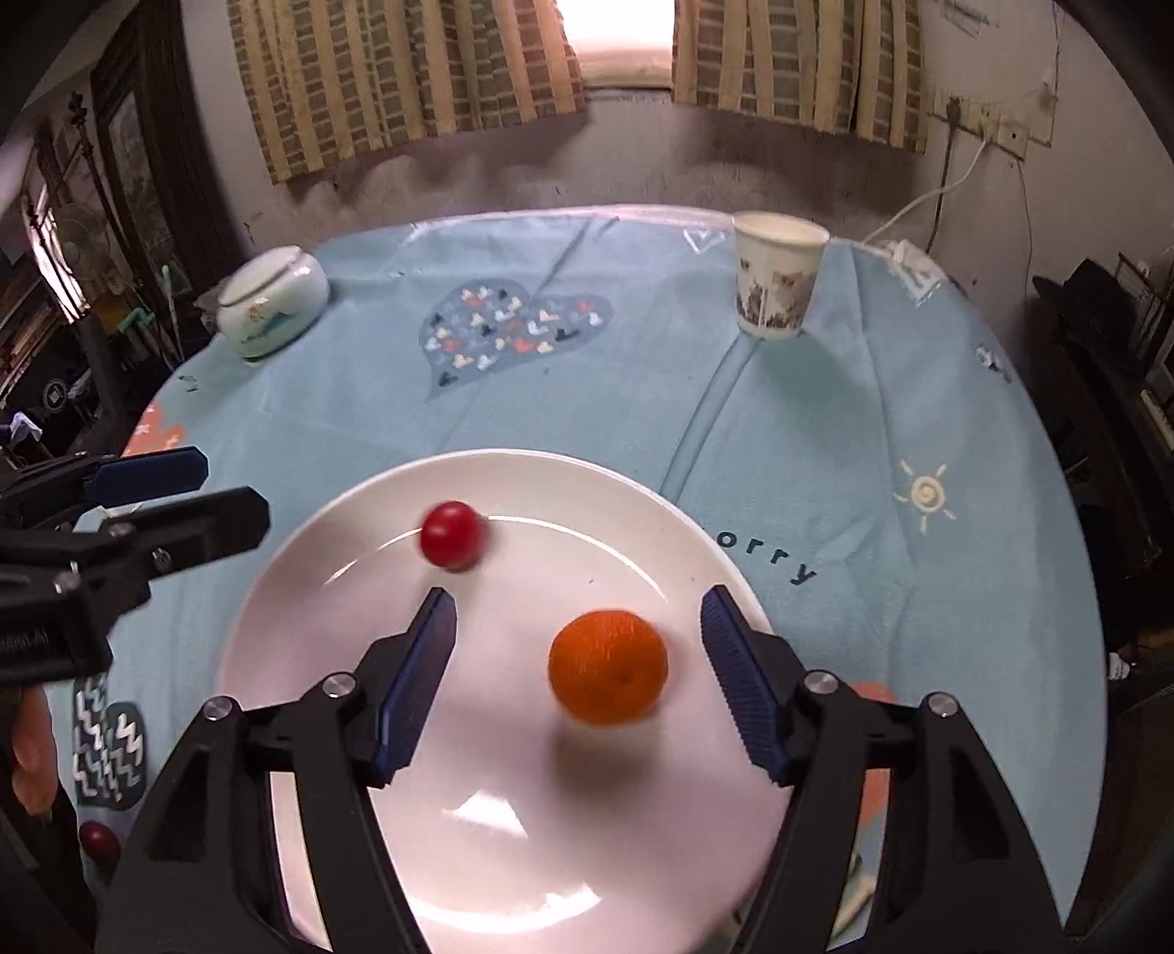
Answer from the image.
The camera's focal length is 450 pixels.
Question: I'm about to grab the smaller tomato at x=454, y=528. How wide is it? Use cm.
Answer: It measures about 3.1 centimeters.

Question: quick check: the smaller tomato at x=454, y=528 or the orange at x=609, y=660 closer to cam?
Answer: I'd say the orange.

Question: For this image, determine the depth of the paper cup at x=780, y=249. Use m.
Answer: Depth: 0.249 meters.

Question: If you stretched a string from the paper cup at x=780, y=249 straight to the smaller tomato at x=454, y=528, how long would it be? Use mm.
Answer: It comes to 261 millimeters.

